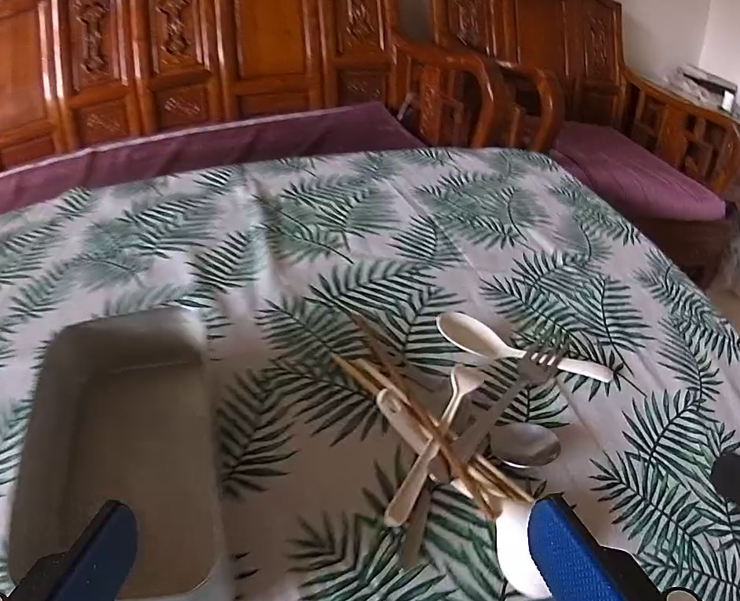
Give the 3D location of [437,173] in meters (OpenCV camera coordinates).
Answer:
(0.095, -0.180, 0.659)

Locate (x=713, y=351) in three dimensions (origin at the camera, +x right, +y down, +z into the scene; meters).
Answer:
(0.359, 0.039, 0.409)

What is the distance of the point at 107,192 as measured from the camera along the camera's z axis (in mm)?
592

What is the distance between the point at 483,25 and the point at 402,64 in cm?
31.9

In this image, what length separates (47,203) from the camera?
57.6 centimetres

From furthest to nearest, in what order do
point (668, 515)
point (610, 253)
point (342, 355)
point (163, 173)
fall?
point (163, 173) → point (610, 253) → point (342, 355) → point (668, 515)

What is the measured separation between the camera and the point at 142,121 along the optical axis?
1.118 m

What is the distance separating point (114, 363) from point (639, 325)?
1.559ft

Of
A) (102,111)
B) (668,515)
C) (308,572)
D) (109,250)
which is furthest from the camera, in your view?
(102,111)

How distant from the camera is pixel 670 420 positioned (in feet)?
1.103

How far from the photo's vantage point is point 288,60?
3.799ft

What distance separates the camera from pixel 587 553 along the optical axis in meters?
0.085

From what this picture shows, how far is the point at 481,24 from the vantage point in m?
1.234

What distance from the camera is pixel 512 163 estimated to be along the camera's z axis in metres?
0.712

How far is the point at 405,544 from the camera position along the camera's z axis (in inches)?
9.91

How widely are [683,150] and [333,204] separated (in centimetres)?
120.9

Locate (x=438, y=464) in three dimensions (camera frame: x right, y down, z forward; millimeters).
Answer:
(44, 101, 287)

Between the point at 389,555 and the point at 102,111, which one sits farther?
the point at 102,111

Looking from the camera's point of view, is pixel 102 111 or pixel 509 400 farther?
pixel 102 111

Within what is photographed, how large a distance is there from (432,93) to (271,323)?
81.7cm

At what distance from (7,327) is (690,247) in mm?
1372

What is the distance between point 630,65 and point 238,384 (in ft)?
5.903

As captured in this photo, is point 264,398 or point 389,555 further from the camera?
point 264,398
